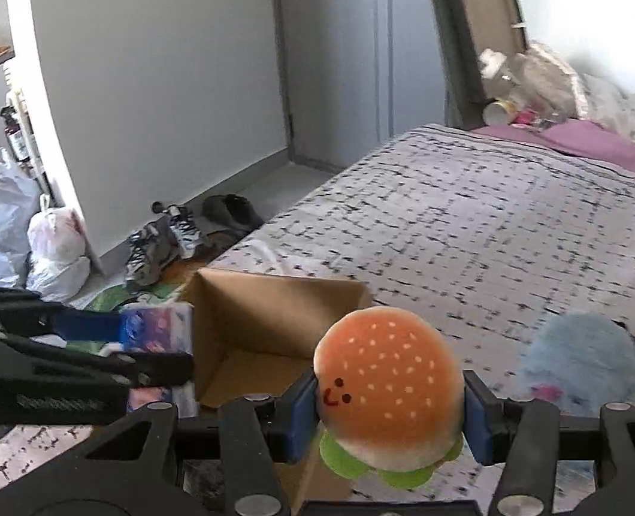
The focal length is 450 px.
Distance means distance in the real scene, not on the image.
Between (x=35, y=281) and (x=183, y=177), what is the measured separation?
63.2 centimetres

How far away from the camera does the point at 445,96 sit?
129.9 centimetres

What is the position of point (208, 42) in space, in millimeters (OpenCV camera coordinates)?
(-402, -737, 1395)

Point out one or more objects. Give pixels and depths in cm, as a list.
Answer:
- hamburger plush (388,385): 11.7 cm
- box (258,319): 37.8 cm

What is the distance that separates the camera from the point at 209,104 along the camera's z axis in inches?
59.13

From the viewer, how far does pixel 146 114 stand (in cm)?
132.6

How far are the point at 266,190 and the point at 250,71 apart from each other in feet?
1.522

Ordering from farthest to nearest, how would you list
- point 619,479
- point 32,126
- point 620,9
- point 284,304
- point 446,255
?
1. point 32,126
2. point 620,9
3. point 446,255
4. point 284,304
5. point 619,479

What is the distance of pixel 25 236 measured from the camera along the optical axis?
4.091 ft

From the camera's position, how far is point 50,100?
1056mm

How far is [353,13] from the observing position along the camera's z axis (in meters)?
1.354

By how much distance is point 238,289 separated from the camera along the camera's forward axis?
366 millimetres

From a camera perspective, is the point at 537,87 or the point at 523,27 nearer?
the point at 537,87

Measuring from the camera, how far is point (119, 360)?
182 mm

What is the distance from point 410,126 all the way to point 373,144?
18.4cm

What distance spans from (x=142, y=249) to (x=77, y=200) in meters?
0.269

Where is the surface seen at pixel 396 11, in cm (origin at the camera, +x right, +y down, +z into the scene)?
(22.4, -78.5, 125.2)

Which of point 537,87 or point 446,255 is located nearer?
point 446,255
